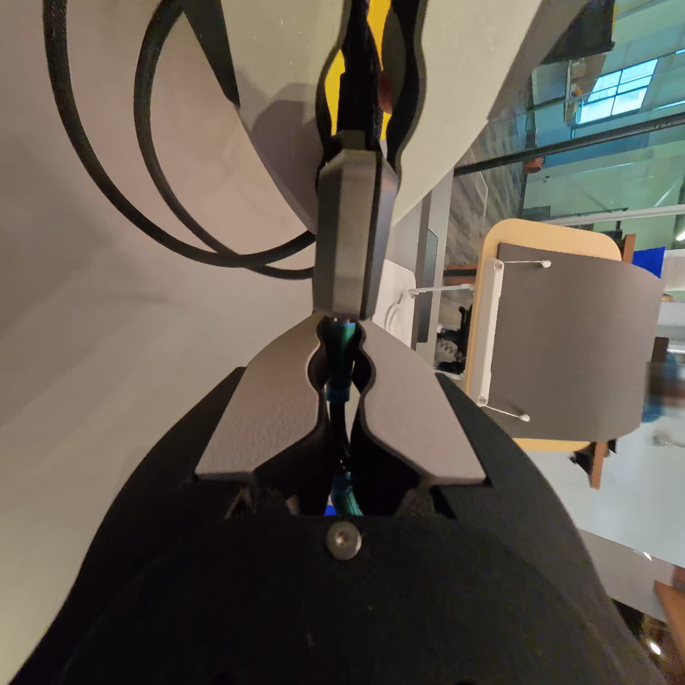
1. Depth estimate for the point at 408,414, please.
7.8 centimetres
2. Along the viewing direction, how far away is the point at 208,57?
6.9 centimetres
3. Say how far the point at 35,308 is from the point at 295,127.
19.3 centimetres
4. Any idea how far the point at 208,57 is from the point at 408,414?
10.1 centimetres
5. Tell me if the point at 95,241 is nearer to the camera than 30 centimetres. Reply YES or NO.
YES
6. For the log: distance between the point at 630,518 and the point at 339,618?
537.8 centimetres
